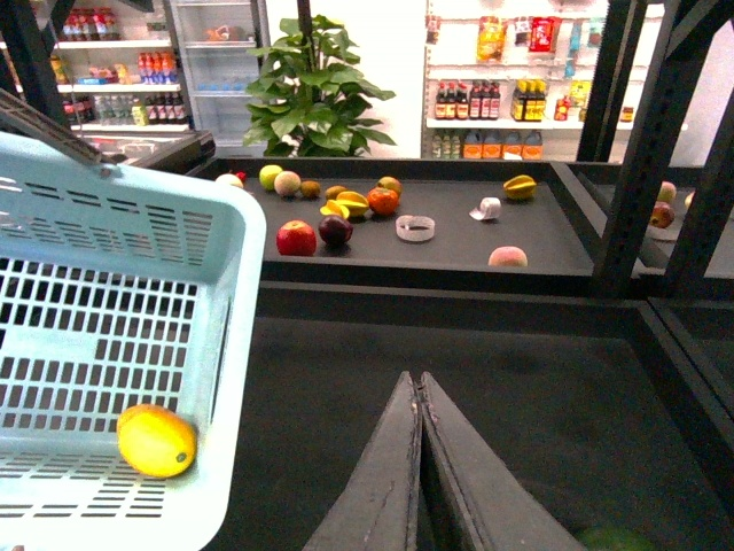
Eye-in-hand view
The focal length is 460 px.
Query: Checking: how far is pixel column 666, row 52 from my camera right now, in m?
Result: 0.599
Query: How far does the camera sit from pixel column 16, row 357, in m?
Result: 0.468
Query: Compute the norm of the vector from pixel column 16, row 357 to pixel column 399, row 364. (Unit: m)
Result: 0.505
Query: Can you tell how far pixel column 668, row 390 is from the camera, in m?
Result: 0.656
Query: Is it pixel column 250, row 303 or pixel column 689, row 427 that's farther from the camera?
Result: pixel column 689, row 427
